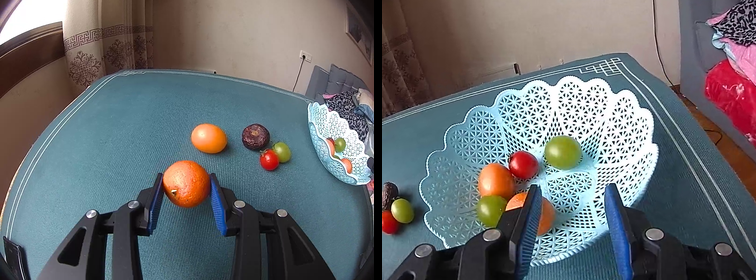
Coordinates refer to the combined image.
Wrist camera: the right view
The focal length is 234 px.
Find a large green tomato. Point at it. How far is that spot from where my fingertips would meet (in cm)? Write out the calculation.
Where the fingertips would meet: pixel (574, 194), depth ≈ 12.9 cm
Large green tomato: pixel (562, 151), depth ≈ 21.9 cm
Ahead = object depth − fingertip depth = 21.9 − 12.9 = 9.0 cm
Right of the fingertips ≈ -1.1 cm
Down from the fingertips ≈ -1.7 cm
Total distance = √(ahead² + right² + down²) = √(9.0² + (-1.1)² + (-1.7)²) = 9.2 cm
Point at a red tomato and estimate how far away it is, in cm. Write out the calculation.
Pixel: (522, 164)
Opposite edges: (513, 154), (534, 177)
Span in pixels = √((534 − 513)² + (177 − 154)²) = 31 px
Physical span ≈ 3.0 cm
Distance from the camera = focal length × physical span ÷ span in pixels = 234 × 3.0 ÷ 31 = 22.6 cm
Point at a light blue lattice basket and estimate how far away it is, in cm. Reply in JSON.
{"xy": [624, 116], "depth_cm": 22.1}
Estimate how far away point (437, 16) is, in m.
1.071
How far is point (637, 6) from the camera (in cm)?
127.5
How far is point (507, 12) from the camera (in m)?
1.165
